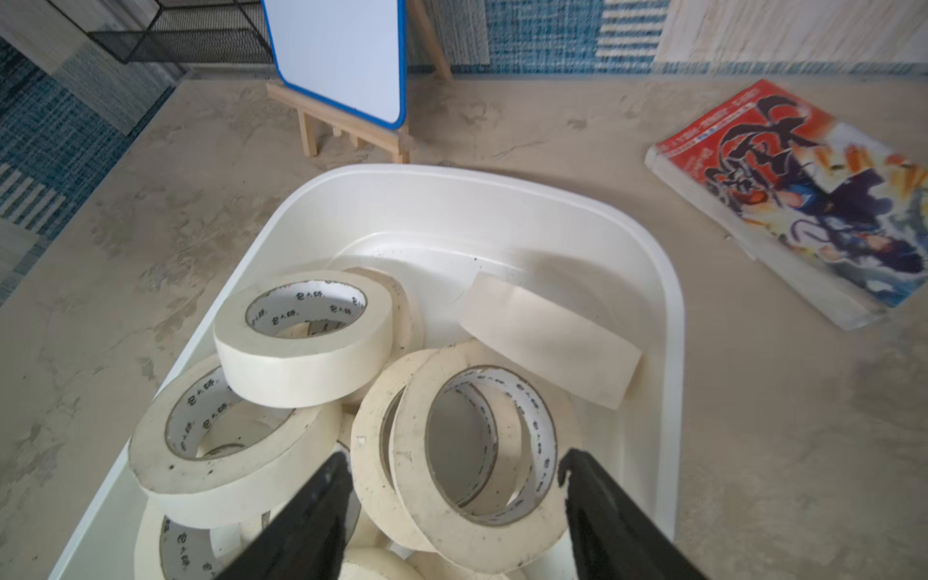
Operator: How far in front of the end effector tip, along its axis, is the white storage box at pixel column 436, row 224? Tell me briefly.
Robot: Still 0.263 meters.
Operator: How much left-right adjustment before the fingers are lined up with the cream-coloured masking-tape roll at pixel column 587, row 375? Tell me briefly.
Robot: 0.078 meters to the right.
Operator: How far should the hand move laterally to line up with the white storage box? Reply in plain English.
Robot: Roughly 0.025 meters to the left for the white storage box.
